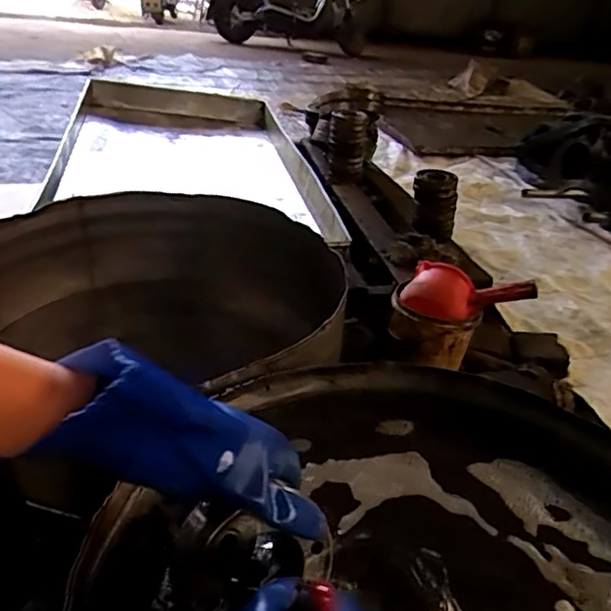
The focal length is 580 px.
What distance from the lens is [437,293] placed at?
1115 millimetres

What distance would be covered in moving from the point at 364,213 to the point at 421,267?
0.623m

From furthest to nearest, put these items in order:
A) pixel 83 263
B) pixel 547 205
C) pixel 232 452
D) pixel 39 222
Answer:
pixel 547 205
pixel 83 263
pixel 39 222
pixel 232 452

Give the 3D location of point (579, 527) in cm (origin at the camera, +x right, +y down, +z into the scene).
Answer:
(25.7, 20.8, 53.5)

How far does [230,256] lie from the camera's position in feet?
3.644

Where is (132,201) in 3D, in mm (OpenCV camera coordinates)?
(-329, -198, 1101)

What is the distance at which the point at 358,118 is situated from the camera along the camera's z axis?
185.2 centimetres

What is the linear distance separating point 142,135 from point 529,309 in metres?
1.605

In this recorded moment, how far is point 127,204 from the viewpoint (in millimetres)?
1100

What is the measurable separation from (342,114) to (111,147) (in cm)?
95.6

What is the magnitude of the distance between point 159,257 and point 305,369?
57.4cm

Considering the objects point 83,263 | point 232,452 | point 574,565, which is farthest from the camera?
point 83,263

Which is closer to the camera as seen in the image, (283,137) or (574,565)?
(574,565)

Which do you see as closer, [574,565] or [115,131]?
[574,565]

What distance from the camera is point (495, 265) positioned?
1740mm

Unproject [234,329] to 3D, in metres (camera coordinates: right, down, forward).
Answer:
(-0.132, 0.044, 1.074)

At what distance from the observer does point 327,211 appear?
1.452 m

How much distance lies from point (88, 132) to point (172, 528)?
6.795 ft

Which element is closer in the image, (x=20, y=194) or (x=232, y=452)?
(x=232, y=452)

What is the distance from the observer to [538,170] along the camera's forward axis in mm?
2300

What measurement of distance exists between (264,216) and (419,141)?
1.865m

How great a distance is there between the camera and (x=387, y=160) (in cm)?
265.6

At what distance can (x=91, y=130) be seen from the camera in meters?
2.264
